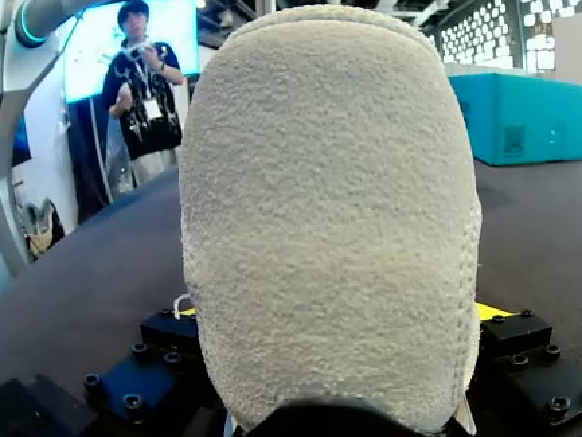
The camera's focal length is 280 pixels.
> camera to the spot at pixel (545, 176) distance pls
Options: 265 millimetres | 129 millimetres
265 millimetres
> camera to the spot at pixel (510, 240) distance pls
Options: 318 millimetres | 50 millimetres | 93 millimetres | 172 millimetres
172 millimetres
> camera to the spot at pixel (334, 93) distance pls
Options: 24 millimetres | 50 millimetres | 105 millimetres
50 millimetres
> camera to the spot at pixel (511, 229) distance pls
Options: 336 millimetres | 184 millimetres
184 millimetres
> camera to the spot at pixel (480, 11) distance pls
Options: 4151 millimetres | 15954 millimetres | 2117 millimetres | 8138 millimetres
4151 millimetres
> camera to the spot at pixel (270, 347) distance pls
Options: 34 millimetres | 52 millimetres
52 millimetres
